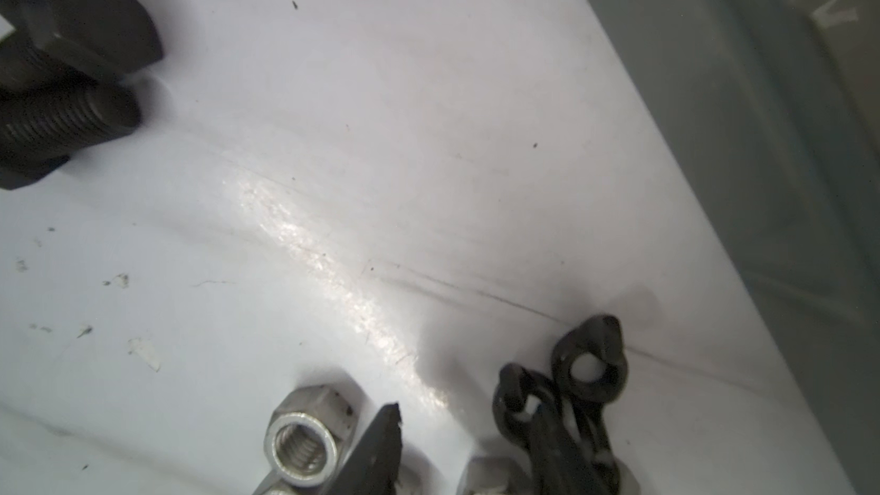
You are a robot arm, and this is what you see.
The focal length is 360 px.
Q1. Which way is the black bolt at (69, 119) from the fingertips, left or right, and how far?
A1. 10.7 centimetres left or so.

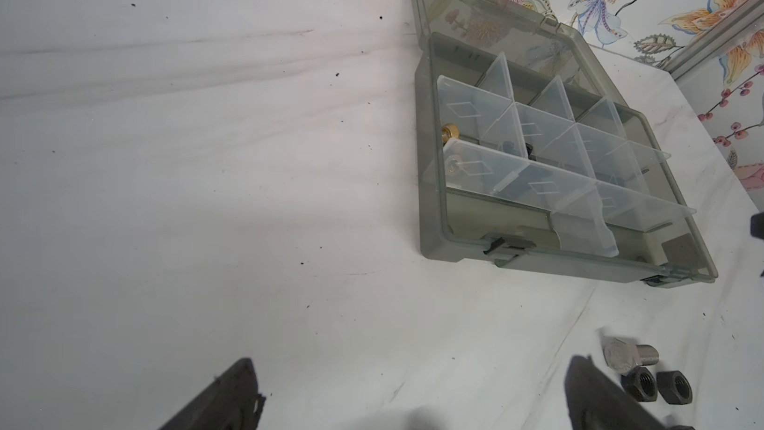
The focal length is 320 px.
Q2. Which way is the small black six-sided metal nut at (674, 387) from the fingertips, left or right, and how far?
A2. 21.4 centimetres right or so.

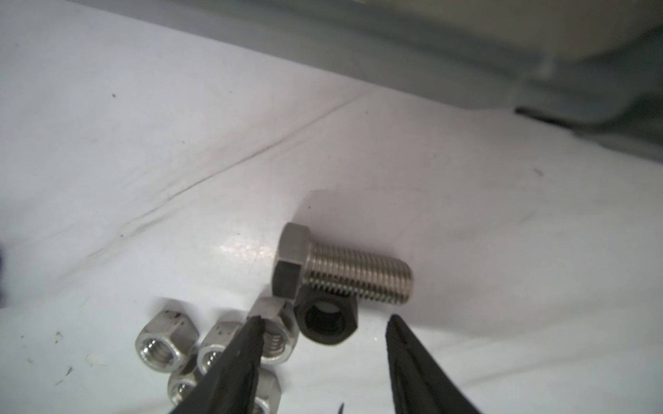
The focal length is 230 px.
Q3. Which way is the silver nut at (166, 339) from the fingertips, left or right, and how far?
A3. 7.4 centimetres left or so.

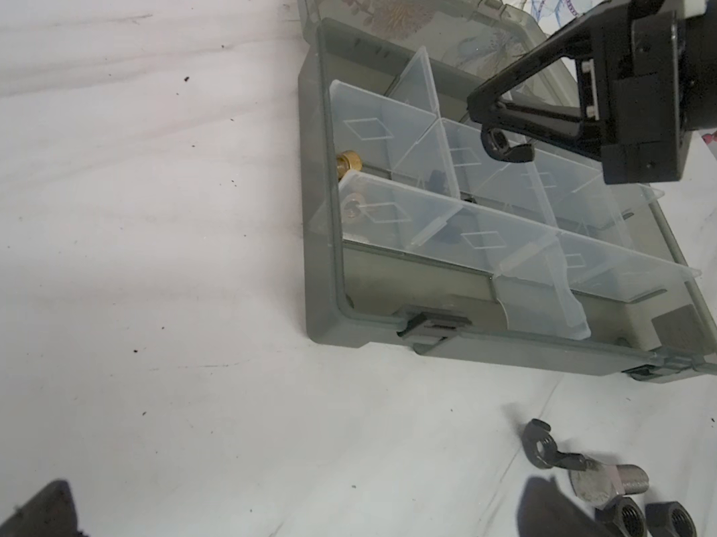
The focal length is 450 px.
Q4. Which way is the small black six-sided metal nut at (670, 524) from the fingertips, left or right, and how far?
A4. 21.3 centimetres right or so.

